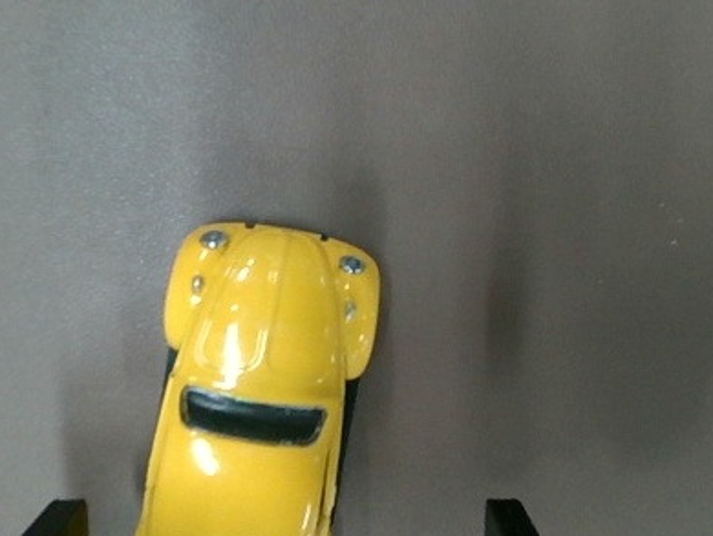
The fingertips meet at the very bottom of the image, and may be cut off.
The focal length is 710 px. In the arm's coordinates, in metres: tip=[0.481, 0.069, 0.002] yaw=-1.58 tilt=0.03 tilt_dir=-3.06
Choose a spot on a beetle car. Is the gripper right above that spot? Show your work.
Beetle car: at (256, 427)
Spot straight below the gripper: (288, 517)
Gap right in the image ≈ -0.004 m
Gap up in the image ≈ 0.029 m
Image right, in the arm's axes = (cos(yaw), sin(yaw)) = (cos(-1.58), sin(-1.58)) = (-0.009, -1.000)
Image up, in the arm's axes = (-sin(yaw), cos(yaw)) = (1.000, -0.009)
Move = gap right × image right + gap up × image up = -0.004 × (-0.009, -1.000) + 0.029 × (1.000, -0.009) = (0.029, 0.004) m
New position = tip + move = (0.481, 0.069) + (0.029, 0.004) = (0.510, 0.073) m
Length of the move = √(0.029² + 0.004²) = 0.029 m
Lined up (within 0.02 m)? 0.029 ≥ 0.02, so no
